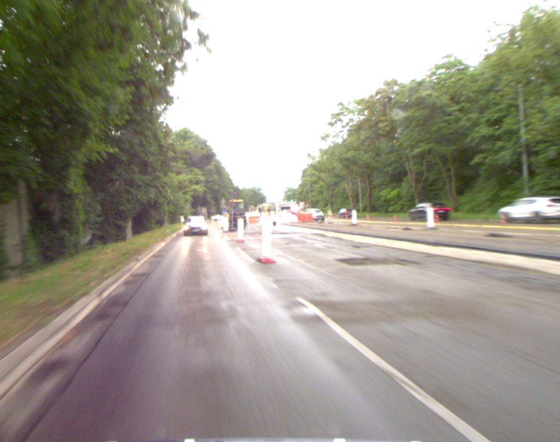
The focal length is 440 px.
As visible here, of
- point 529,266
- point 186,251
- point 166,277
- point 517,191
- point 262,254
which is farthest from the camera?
point 517,191

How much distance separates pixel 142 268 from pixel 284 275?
471 centimetres

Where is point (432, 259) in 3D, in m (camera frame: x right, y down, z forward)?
(4.29, 1.16, 14.48)

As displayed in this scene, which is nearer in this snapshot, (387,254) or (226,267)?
(226,267)

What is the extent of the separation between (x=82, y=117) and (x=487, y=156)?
117 feet

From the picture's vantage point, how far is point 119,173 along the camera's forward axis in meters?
26.7

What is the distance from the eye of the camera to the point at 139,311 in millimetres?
7439

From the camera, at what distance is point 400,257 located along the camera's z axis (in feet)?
50.5

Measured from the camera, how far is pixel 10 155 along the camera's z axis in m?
10.3

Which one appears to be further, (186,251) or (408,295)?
(186,251)

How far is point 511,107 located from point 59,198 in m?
34.9

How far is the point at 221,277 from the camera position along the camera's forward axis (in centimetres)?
1116

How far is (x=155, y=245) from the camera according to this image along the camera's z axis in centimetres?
2113

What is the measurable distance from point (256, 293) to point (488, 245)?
10.4 m

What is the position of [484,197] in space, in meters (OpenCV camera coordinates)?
(16.92, -2.03, 42.98)

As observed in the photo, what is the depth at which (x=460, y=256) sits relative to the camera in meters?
15.3

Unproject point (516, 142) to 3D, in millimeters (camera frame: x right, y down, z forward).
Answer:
(17127, -5936, 37946)

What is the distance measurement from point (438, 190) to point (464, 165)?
641 centimetres

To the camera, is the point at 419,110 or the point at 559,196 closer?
the point at 559,196

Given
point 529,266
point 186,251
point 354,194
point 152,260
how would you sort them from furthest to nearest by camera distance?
point 354,194 → point 186,251 → point 152,260 → point 529,266

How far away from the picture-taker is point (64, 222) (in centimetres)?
1726

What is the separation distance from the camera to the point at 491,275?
11.3 metres

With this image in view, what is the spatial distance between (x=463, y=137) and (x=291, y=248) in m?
36.2
